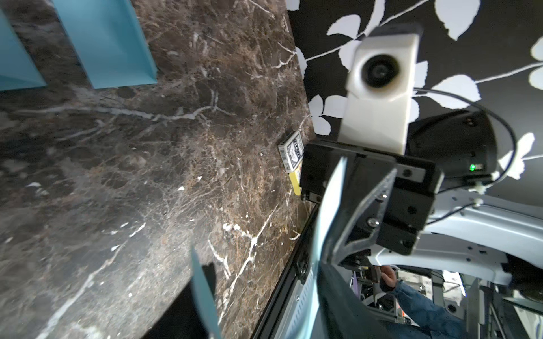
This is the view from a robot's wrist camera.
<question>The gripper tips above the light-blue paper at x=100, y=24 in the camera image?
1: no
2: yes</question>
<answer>1</answer>
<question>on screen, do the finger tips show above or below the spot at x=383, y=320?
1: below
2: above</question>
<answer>2</answer>
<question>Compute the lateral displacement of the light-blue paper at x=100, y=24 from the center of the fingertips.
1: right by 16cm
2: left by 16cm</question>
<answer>2</answer>
